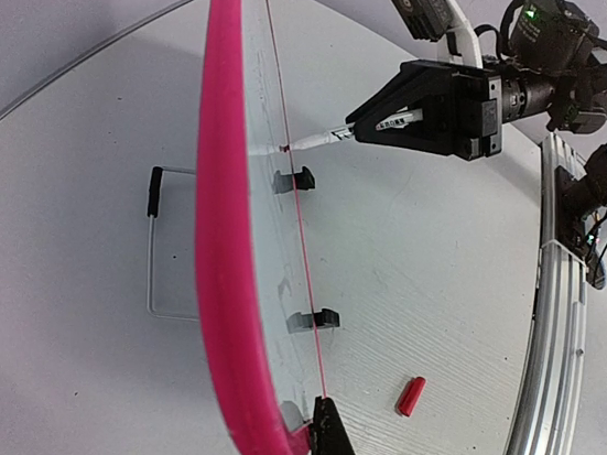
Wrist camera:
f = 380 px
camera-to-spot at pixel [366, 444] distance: 11.9 in.
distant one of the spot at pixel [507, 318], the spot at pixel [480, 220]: The spot at pixel [480, 220].
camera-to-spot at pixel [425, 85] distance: 9.6 in.
